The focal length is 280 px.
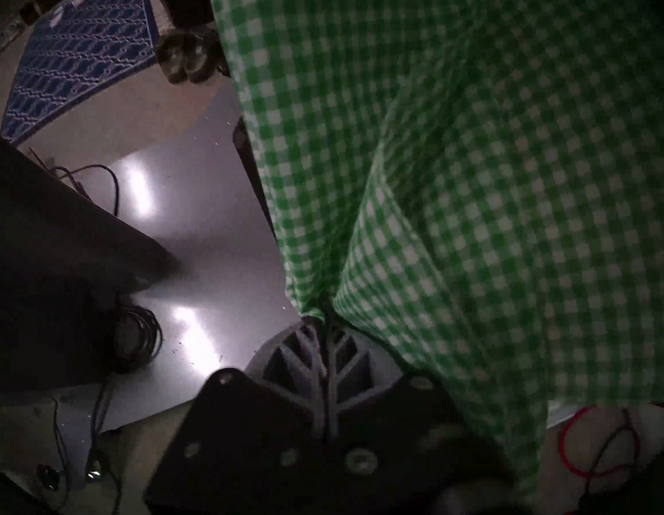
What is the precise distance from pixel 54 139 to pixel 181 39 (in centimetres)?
52.2

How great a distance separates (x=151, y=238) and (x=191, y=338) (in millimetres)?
216

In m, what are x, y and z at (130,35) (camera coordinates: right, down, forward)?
(-0.745, -0.820, 0.795)

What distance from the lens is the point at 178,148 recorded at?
1.878 ft

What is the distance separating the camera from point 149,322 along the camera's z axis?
47.0cm

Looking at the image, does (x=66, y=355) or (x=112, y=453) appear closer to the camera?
(x=66, y=355)

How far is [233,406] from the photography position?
67mm

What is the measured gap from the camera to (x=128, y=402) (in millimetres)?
451

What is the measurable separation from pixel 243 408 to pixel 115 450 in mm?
665

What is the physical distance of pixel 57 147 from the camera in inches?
26.79

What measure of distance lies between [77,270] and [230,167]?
340mm

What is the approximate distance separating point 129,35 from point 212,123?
2.393 ft

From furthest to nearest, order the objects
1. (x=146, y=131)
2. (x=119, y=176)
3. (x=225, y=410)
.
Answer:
(x=146, y=131)
(x=119, y=176)
(x=225, y=410)

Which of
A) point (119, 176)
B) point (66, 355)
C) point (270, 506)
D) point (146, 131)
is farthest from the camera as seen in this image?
point (146, 131)

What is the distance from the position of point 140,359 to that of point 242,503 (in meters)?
0.543

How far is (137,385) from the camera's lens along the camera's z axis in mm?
457

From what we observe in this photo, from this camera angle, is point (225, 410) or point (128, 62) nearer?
point (225, 410)

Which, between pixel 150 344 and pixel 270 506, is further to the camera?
pixel 150 344

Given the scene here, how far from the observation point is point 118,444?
45.5 cm

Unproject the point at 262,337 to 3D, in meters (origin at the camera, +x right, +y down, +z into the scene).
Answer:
(-0.121, 0.140, 0.481)

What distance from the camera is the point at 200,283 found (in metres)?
0.501

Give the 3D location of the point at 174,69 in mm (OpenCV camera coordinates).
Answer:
(-466, -557, 715)

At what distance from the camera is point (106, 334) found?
0.446 metres
